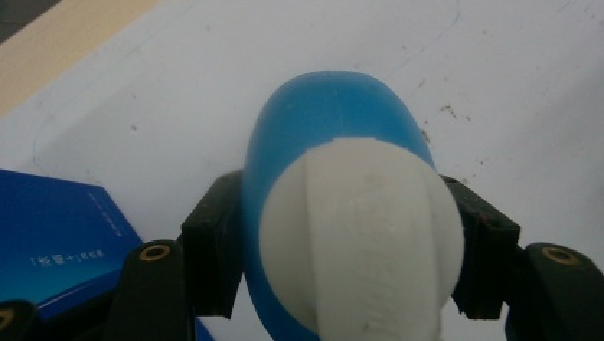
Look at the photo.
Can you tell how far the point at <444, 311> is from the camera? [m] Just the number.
0.262
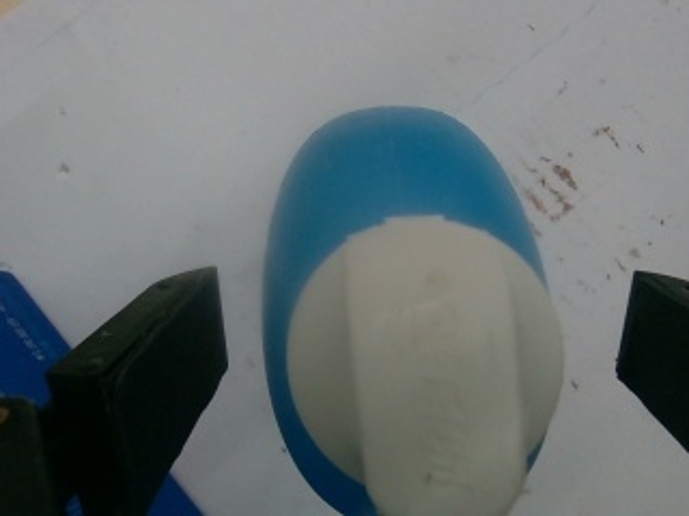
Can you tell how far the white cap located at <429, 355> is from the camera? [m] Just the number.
0.046
